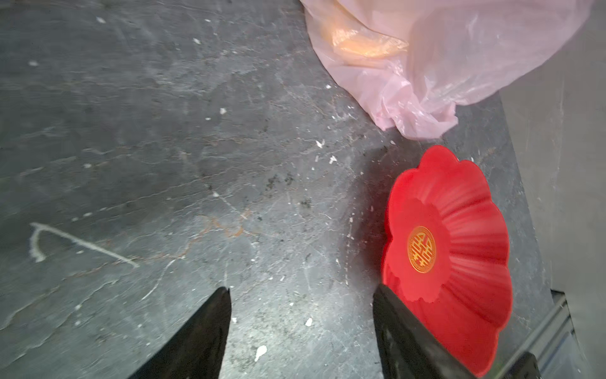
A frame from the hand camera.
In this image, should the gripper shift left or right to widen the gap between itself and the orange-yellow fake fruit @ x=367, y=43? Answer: Left
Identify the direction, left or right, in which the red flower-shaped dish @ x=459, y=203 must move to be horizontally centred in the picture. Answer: Left
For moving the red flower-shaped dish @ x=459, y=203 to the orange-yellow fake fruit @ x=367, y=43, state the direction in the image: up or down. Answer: Up
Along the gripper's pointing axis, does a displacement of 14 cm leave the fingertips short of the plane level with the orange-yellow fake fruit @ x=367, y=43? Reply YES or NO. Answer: YES
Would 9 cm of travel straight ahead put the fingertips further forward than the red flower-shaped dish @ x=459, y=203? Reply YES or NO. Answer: NO
